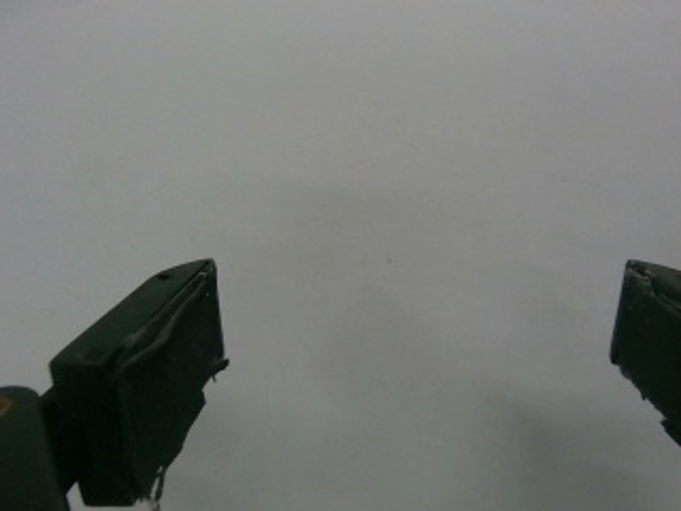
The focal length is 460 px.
Depth reading at the spot at pixel (575, 465)? Use inches.
Answer:
4.5 inches
Tell me the distance between the spot at pixel (235, 158) and the spot at pixel (433, 192). Use inches.
Answer:
3.1 inches
whats closer to the camera the spot at pixel (235, 158) or the spot at pixel (194, 350)
Answer:
The spot at pixel (194, 350)
Does the spot at pixel (411, 241) sit beyond the 3.9 inches mark from the camera?
Answer:
Yes
How far does the spot at pixel (433, 192) lie from the point of view of this shot? Use inches.
Answer:
6.6 inches
distance from camera to the spot at pixel (107, 179)? Use inches.
Answer:
7.2 inches
How far away does the spot at pixel (90, 147) sit from the point where this was shot? Use inches.
Answer:
7.7 inches
What's the spatial distance between the spot at pixel (411, 241) and the spot at pixel (194, 350)? Use inches.
Answer:
3.6 inches
